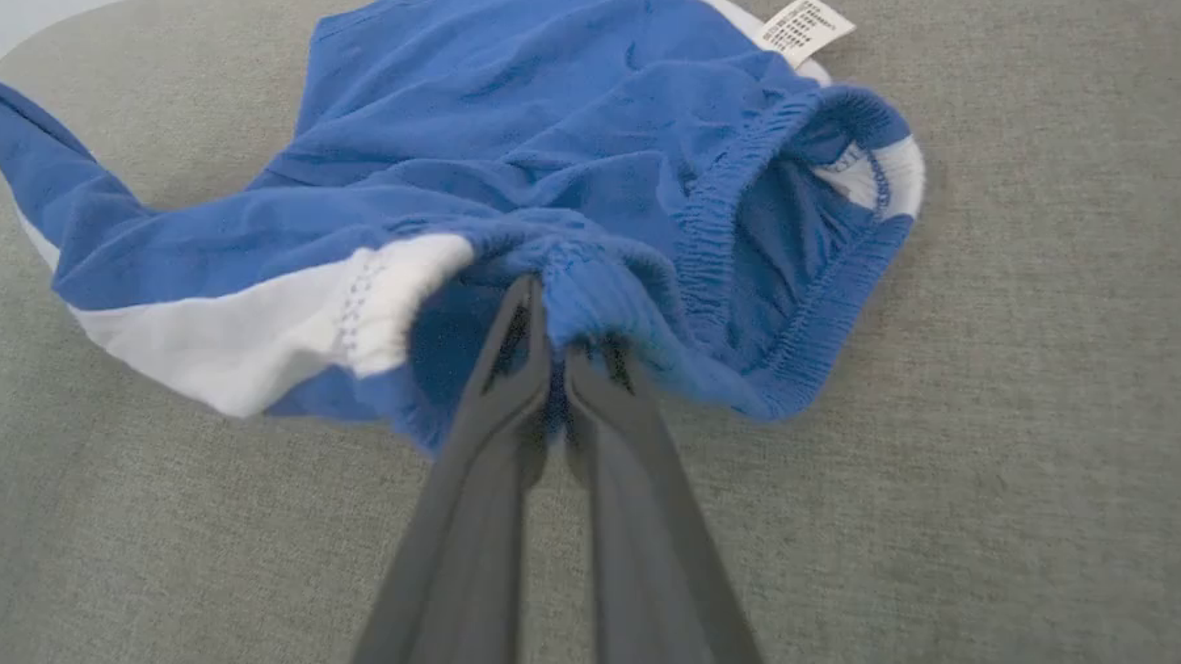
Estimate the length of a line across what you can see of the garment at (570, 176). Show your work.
Real span: about 29.0 cm
Edge pixels: (24, 226), (915, 146)
Apparent span = sqrt((915 - 24)^2 + (226 - 146)^2) = 895 px
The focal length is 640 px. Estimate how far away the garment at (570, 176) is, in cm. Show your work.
Distance = focal length * real span / apparent span = 640 * 29.0 / 895 = 20.7 cm
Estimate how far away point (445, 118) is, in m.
0.264
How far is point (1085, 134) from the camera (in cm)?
18.6
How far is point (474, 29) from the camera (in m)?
0.312
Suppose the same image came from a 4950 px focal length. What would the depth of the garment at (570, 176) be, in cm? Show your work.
Distance = focal length * real span / apparent span = 4950 * 29.0 / 895 = 160.4 cm
